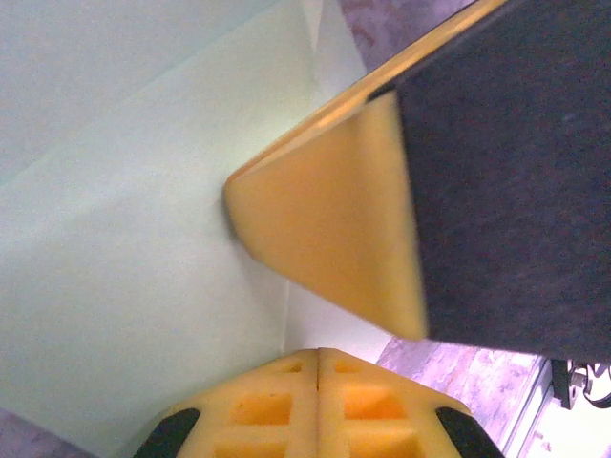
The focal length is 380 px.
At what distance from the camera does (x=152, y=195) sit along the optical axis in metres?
0.065

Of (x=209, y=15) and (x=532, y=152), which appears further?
(x=209, y=15)

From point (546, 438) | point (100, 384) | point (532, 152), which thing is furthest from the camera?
point (546, 438)

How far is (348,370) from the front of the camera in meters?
0.079

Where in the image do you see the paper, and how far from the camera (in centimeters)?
[124,267], 6.4 centimeters

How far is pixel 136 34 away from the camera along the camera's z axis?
0.197 ft

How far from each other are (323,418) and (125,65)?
0.214ft

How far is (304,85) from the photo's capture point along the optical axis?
3.31 inches

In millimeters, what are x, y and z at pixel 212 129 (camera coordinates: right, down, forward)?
(-19, -19, 71)

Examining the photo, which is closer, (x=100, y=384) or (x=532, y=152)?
(x=532, y=152)

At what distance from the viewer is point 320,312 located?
3.83 inches

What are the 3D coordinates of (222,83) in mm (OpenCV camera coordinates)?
(-17, -28, 71)

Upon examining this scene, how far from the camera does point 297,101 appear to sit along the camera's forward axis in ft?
0.274

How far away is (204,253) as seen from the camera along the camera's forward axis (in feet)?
0.241

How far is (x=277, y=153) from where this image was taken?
0.203 ft

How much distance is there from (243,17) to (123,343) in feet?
0.212
